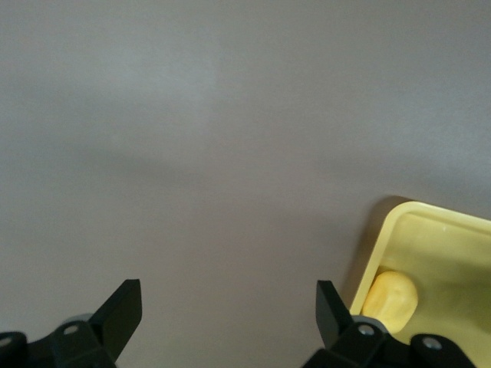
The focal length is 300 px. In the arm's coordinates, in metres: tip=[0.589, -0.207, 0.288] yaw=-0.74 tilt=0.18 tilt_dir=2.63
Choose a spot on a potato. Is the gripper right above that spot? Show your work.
Potato: pixel (389, 300)
Spot straight below the gripper: (273, 204)
Error right in the image ≈ 0.162 m
Error up in the image ≈ -0.131 m
Image right, in the arm's axes = (cos(yaw), sin(yaw)) = (cos(-0.74), sin(-0.74)) = (0.738, -0.674)
Image up, in the arm's axes = (-sin(yaw), cos(yaw)) = (0.674, 0.738)
Move = error right × image right + error up × image up = 0.162 × (0.738, -0.674) + (-0.131) × (0.674, 0.738) = (0.031, -0.206) m
New position = tip + move = (0.589, -0.207) + (0.031, -0.206) = (0.620, -0.413) m
Length of the move = √(0.031² + (-0.206)²) = 0.208 m
Lined up (within 0.02 m)? 0.208 ≥ 0.02, so no
